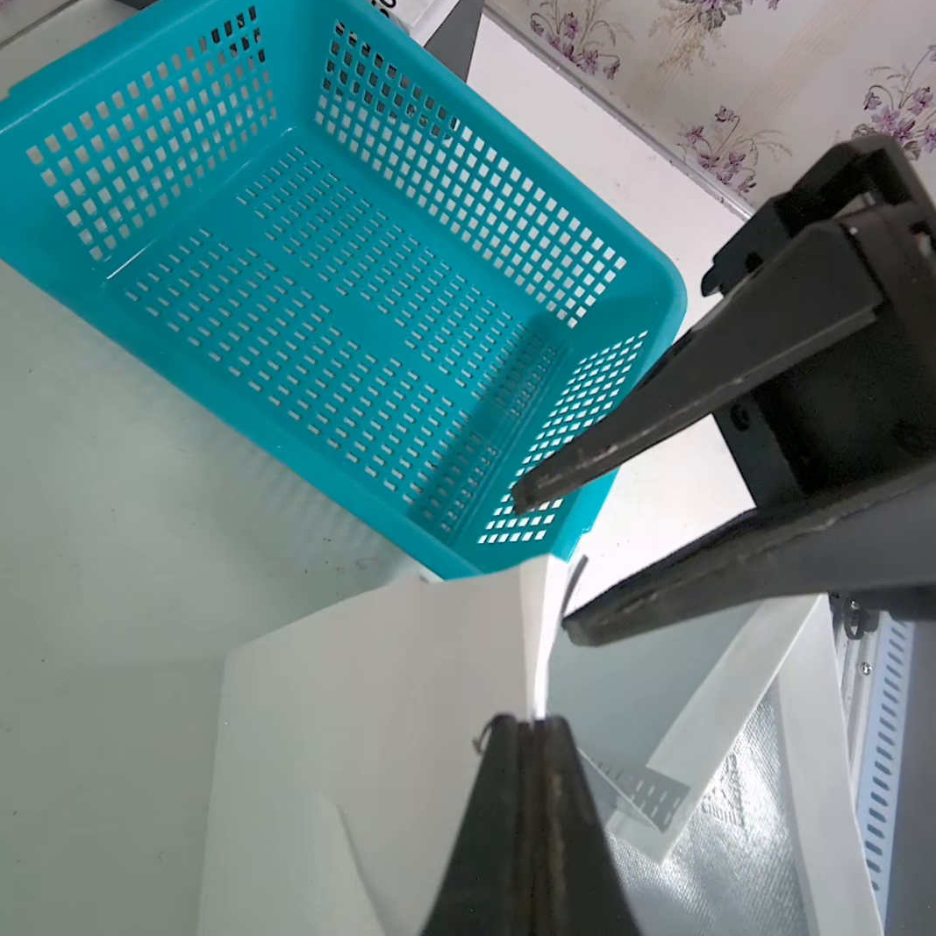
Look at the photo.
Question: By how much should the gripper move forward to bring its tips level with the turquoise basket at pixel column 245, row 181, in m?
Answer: 0.393 metres

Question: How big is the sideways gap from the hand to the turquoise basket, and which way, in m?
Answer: 0.211 metres left

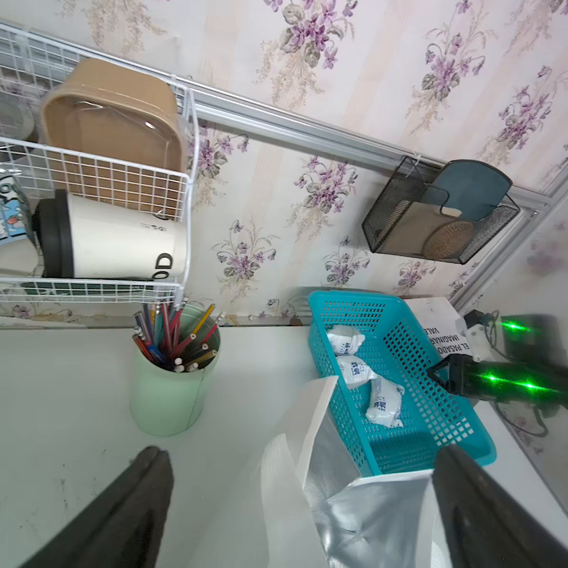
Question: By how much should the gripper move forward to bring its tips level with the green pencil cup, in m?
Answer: 0.227 metres

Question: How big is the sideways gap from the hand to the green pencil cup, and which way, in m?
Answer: 0.169 metres left

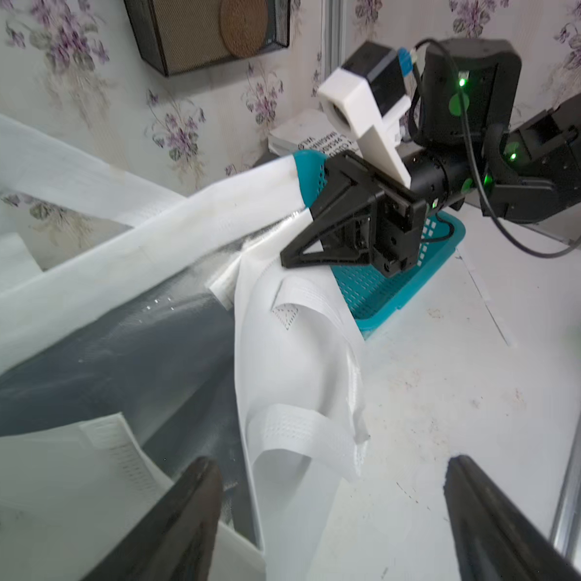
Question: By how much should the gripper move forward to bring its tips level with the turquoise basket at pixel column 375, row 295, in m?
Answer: 0.403 metres

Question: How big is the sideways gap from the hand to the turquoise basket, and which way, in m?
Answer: 0.065 metres right

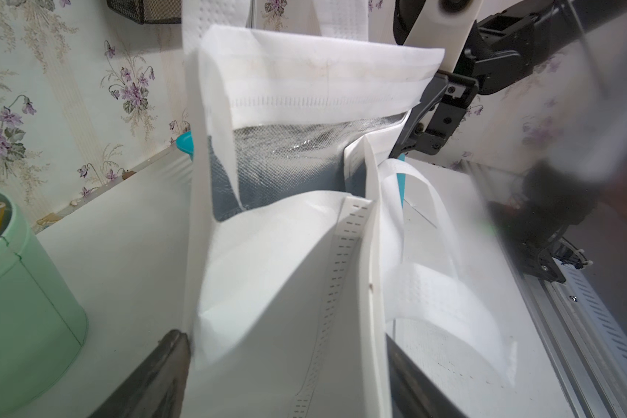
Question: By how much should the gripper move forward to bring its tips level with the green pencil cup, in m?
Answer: 0.060 metres

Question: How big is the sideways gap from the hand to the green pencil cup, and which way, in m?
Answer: 0.193 metres left

